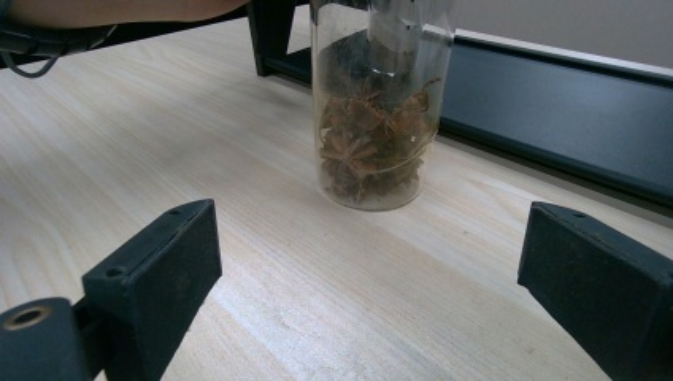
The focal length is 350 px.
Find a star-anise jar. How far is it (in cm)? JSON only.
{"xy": [381, 42], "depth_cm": 14.4}
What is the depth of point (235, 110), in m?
0.282
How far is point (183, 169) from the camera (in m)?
0.218
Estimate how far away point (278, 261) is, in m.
0.162
